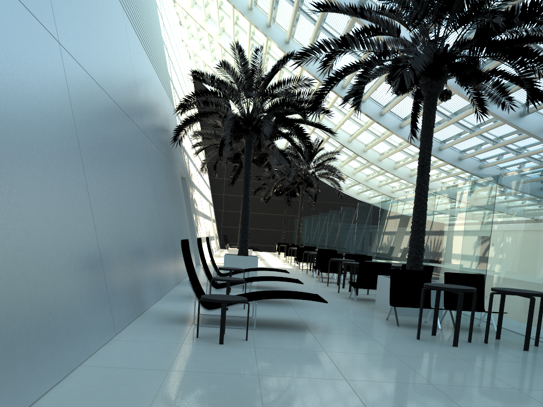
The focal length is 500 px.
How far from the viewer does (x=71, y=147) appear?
5491 millimetres

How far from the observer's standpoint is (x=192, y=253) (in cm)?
1658

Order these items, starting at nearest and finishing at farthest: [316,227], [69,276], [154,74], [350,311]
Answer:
[69,276] → [350,311] → [154,74] → [316,227]

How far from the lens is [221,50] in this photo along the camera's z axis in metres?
29.9

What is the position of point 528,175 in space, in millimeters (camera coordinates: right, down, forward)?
(4123, -421, 8322)

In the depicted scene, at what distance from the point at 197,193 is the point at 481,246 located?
16.6 meters

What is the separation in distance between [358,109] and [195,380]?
577 centimetres

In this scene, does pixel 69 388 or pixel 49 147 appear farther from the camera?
pixel 49 147

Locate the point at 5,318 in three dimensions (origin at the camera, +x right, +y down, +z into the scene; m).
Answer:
(-1.75, 0.74, 3.21)

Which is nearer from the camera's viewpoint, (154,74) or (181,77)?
(154,74)

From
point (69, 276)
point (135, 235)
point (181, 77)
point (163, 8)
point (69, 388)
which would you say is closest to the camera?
point (69, 388)

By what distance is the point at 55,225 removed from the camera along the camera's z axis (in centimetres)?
450

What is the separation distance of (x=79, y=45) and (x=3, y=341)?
4633 millimetres

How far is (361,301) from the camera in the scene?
1072 centimetres

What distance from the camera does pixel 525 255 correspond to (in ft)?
26.4

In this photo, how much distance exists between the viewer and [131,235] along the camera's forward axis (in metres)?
7.62

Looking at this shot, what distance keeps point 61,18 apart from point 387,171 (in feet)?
76.6

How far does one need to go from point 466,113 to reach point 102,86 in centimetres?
1325

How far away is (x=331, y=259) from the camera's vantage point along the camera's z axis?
1389 centimetres

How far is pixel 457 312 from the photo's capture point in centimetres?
646

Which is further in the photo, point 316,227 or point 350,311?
point 316,227

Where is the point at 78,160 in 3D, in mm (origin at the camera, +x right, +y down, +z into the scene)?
(-2110, -453, 5620)

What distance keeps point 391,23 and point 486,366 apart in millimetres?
6396
